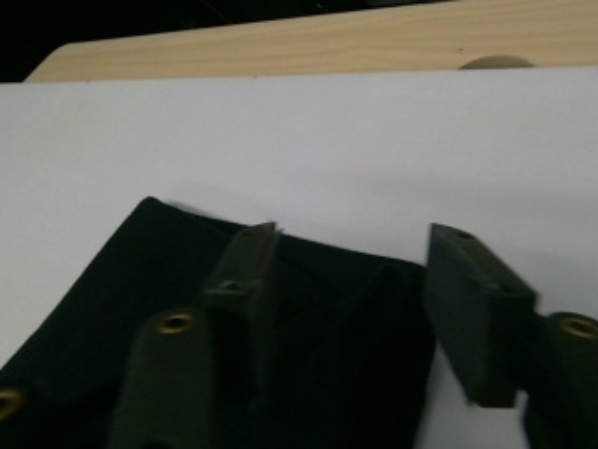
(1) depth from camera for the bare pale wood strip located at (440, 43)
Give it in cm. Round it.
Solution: 26 cm.
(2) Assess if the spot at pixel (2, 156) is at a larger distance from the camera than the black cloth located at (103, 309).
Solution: Yes.
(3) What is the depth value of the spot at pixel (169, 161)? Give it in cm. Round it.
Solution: 27 cm.
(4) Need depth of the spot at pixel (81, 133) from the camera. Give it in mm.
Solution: 335 mm.
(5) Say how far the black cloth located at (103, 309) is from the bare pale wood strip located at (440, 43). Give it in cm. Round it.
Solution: 25 cm.
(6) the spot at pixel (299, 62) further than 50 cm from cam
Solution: No.
